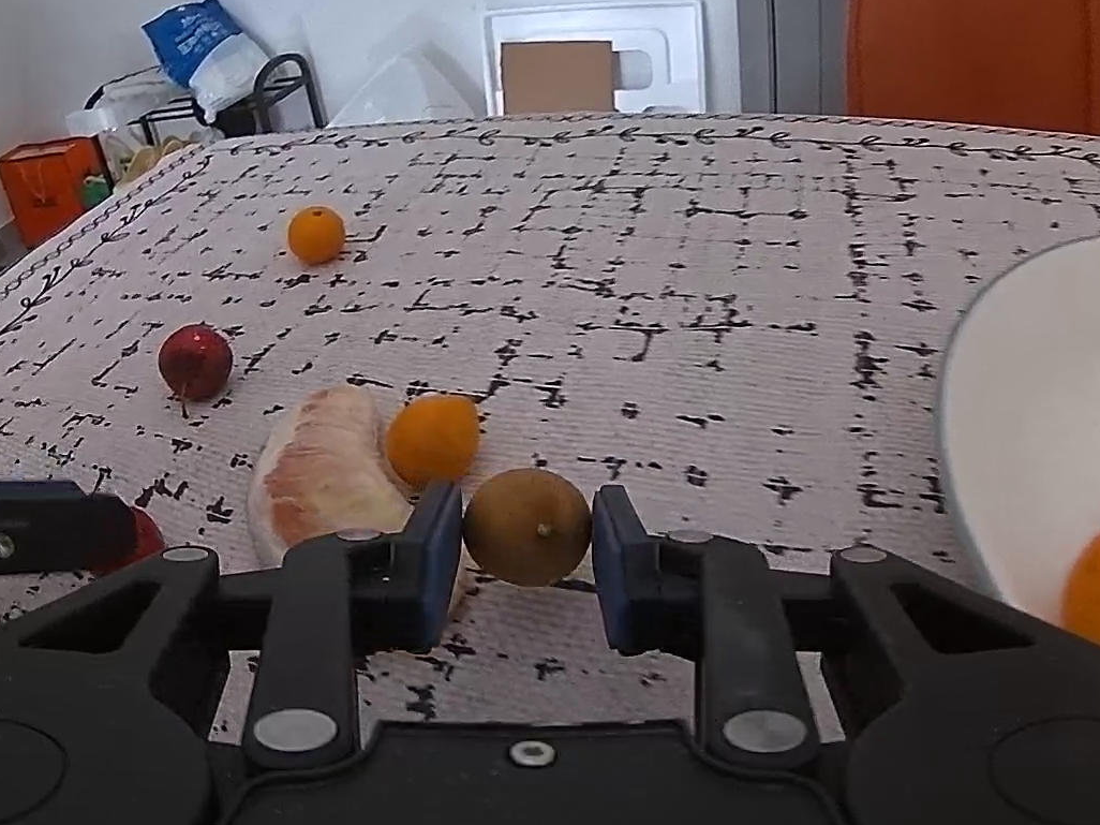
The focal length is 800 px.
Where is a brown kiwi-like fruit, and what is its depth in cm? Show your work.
Pixel: (526, 526)
Edge pixels: (528, 468), (528, 586)
Size in pixels = 586 - 468 = 118 px
Real size ~ 1.9 cm
Distance = focal length * real size / size in pixels = 800 * 1.9 / 118 = 12.9 cm
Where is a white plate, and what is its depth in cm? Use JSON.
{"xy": [1079, 341], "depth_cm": 18.6}
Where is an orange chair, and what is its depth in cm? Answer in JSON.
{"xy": [1079, 9], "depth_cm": 53.1}
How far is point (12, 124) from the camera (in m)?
2.221
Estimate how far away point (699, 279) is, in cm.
27.8
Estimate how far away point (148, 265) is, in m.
0.360
